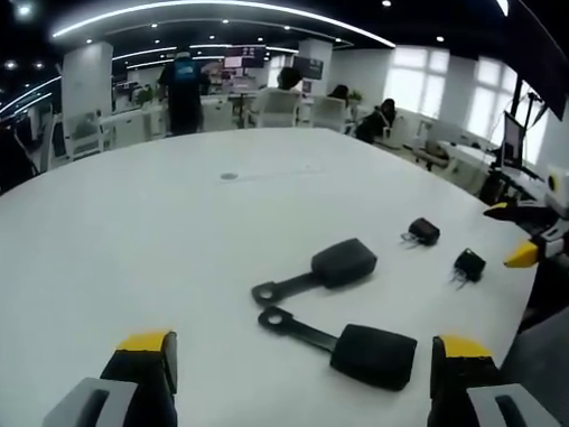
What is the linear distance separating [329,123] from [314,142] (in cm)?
254.7

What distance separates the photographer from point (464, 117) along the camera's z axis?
3.351 metres

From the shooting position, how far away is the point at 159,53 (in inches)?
160.77

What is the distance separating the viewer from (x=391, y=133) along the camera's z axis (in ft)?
14.208

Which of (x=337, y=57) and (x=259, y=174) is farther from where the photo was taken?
(x=337, y=57)

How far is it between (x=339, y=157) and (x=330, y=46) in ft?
20.992

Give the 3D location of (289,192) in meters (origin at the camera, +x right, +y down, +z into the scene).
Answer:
(0.011, -0.046, 0.512)

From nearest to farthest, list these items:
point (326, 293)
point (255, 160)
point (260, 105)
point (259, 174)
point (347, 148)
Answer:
point (326, 293) < point (259, 174) < point (255, 160) < point (347, 148) < point (260, 105)

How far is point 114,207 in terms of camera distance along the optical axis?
406 mm

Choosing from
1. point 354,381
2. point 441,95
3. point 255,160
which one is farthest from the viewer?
point 441,95

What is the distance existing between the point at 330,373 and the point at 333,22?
230.60 inches

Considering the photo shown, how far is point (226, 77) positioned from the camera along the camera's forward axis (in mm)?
3415

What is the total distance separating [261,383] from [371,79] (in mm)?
6214

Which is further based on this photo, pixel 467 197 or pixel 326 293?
pixel 467 197

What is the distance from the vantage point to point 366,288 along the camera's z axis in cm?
28.1

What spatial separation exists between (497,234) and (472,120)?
4.508 m

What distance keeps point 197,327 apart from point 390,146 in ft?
15.087

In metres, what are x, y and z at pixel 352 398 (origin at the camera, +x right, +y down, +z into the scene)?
(0.057, 0.164, 0.158)

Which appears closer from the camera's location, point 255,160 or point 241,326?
point 241,326

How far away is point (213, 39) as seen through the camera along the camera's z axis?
4437mm

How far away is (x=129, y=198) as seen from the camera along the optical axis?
1.446ft

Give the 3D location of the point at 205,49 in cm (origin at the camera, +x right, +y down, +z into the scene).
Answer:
(-187.3, -375.0, 429.7)

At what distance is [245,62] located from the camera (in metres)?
3.282
